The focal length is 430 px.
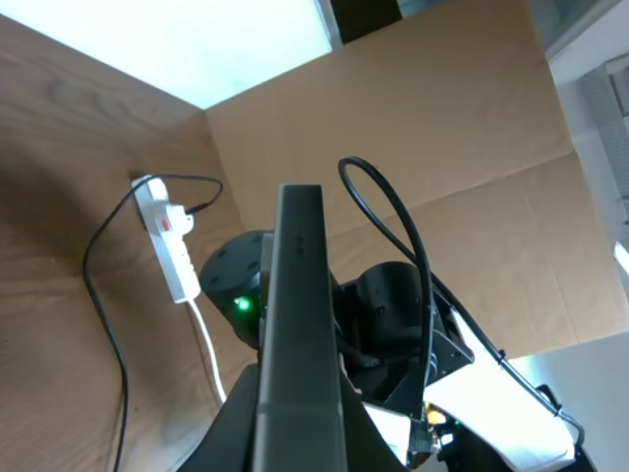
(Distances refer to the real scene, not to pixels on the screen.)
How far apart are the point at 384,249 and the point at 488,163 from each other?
0.987 feet

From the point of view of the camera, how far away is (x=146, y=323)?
0.593 m

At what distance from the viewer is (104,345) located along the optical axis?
50.0 centimetres

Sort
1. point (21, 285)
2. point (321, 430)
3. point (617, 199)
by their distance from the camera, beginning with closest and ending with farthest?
point (321, 430) < point (21, 285) < point (617, 199)

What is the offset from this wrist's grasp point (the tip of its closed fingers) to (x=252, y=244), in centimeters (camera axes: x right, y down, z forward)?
(-3.9, -2.8, 18.7)

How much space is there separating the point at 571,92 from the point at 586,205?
299.4cm

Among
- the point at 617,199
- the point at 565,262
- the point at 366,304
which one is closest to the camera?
the point at 366,304

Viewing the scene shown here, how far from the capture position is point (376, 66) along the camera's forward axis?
98.5 cm

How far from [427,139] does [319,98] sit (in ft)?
0.904

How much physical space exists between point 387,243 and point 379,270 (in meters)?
0.715

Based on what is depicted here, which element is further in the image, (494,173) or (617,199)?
(617,199)

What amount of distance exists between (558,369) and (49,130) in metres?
3.975

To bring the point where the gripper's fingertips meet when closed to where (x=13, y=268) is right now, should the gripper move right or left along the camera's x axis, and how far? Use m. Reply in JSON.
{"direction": "left", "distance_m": 0.297}

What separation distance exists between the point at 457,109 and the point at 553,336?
54.9 cm

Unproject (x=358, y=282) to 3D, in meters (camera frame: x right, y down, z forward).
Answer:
(0.033, 0.035, 0.319)

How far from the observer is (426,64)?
0.958 meters

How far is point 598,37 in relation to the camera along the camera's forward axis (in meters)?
2.647

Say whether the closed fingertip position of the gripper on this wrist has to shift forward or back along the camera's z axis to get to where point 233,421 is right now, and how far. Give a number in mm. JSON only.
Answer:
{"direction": "back", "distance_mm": 27}

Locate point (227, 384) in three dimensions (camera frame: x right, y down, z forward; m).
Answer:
(-0.157, 0.267, 0.759)

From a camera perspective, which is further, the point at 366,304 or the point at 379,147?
the point at 379,147

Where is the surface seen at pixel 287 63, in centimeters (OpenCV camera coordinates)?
(-6.4, -40.7, 100.3)

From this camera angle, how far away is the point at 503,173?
0.945m

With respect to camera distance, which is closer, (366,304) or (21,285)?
(366,304)

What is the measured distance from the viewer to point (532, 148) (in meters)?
0.928

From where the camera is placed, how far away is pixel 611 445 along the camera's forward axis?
345.8 cm

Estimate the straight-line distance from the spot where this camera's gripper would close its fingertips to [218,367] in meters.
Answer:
0.702

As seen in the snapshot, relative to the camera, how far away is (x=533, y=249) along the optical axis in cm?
94.8
